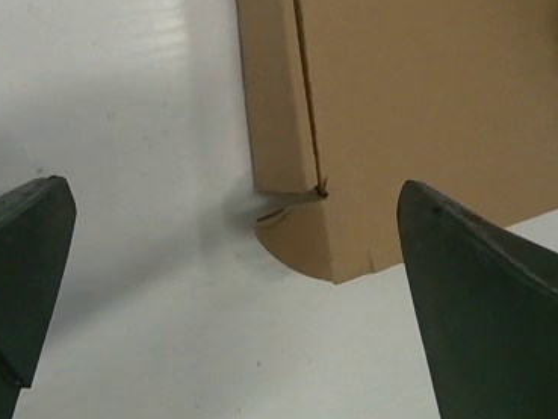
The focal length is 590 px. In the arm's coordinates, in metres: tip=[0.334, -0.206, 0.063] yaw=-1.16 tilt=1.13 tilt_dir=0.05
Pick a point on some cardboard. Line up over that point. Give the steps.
Cardboard: at (404, 0)
Spot straight below the gripper: (132, 188)
Gap right in the image: about 0.099 m
Gap up in the image: about 0.076 m
Image right, in the arm's axes = (cos(yaw), sin(yaw)) = (cos(-1.16), sin(-1.16)) = (0.399, -0.917)
Image up, in the arm's axes = (-sin(yaw), cos(yaw)) = (0.917, 0.399)
Move = gap right * image right + gap up * image up = 0.099 * (0.399, -0.917) + 0.076 * (0.917, 0.399) = (0.109, -0.060) m
Target = tip + move = (0.334, -0.206) + (0.109, -0.060) = (0.443, -0.266) m
Distance to move = sqrt(0.109^2 + (-0.060)^2) = 0.124 m
Lined up before the move (within 0.02 m)? 0.124 >= 0.02, so no
